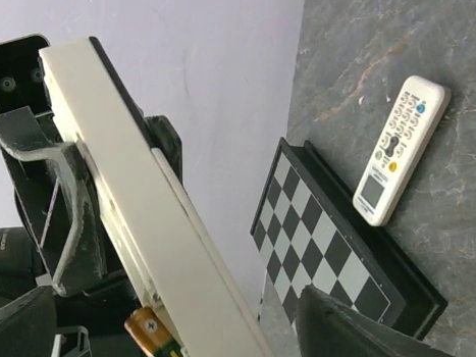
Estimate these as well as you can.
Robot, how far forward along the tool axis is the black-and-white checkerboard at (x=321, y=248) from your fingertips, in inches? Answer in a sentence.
To be level with the black-and-white checkerboard at (x=321, y=248), the gripper must still advance 8.3 inches.

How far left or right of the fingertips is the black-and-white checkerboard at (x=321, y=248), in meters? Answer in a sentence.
Measured left/right from the fingertips, the black-and-white checkerboard at (x=321, y=248) sits 0.152 meters to the right.

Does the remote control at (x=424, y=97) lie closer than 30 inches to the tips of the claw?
Yes.

